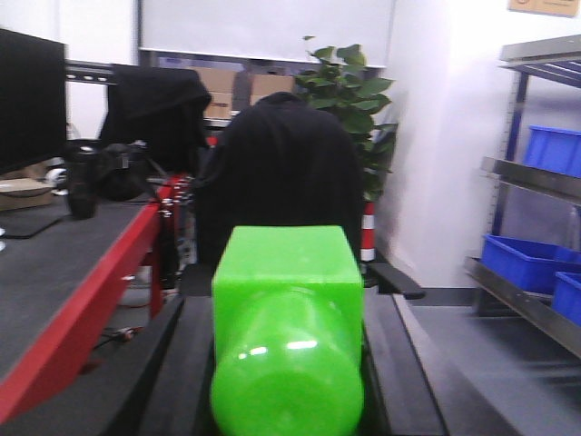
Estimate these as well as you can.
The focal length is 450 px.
Please tell me the depth of the green block at column 286, row 345 as seen from the camera. Tell me briefly.
Answer:
The depth is 8.1 centimetres.
From where this photo was taken, how far away is the spot at column 382, row 345? Tell me briefly.
Answer:
About 9.3 centimetres from the camera.
Based on this photo, what's the distance between the spot at column 449, row 268 and the green block at column 286, row 345? Tell me briefly.
Answer:
Best guess: 253.0 centimetres.
I need to know: is the spot at column 272, row 148 nearer the camera than the spot at column 448, row 400 is?
Answer:
no
